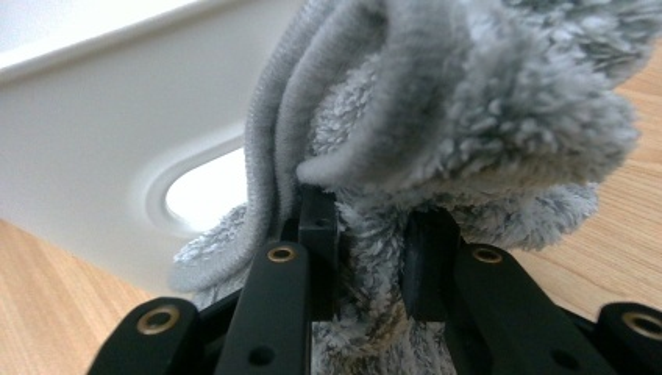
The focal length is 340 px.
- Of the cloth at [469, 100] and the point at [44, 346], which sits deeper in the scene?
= point at [44, 346]
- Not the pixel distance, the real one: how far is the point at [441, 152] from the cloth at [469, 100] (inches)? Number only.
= 0.4
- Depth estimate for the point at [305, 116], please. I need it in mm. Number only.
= 82
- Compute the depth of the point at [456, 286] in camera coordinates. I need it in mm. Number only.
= 67
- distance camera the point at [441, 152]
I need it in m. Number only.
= 0.068
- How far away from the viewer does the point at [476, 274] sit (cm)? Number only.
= 6.6
